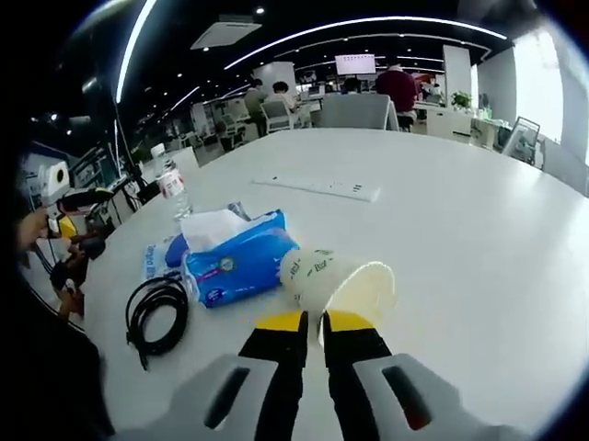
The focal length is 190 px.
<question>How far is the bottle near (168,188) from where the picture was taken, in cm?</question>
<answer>It's roughly 33.0 centimeters from the lens.</answer>
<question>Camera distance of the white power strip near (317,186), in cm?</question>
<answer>39.2 centimeters from the camera.</answer>
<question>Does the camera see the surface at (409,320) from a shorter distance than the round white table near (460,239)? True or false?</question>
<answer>True</answer>
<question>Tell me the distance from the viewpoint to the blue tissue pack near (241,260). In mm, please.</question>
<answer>Approximately 207 millimeters.</answer>
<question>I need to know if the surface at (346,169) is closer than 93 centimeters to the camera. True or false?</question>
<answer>True</answer>
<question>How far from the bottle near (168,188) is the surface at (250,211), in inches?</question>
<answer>Looks like 7.7 inches.</answer>
